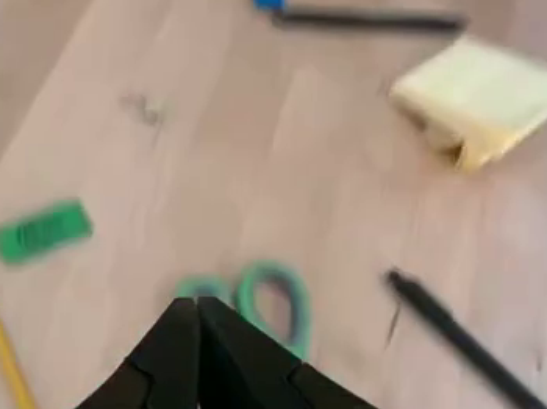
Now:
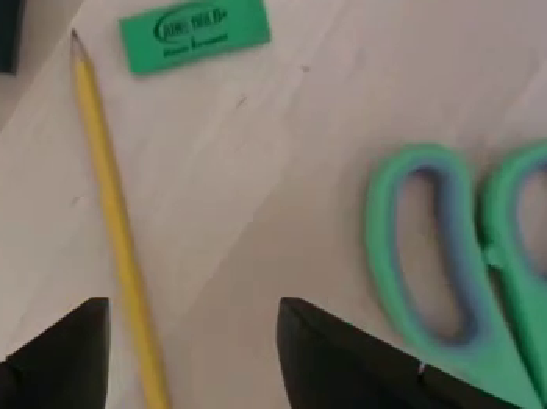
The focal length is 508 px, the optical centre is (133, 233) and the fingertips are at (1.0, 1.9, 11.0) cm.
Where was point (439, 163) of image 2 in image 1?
[209, 281]
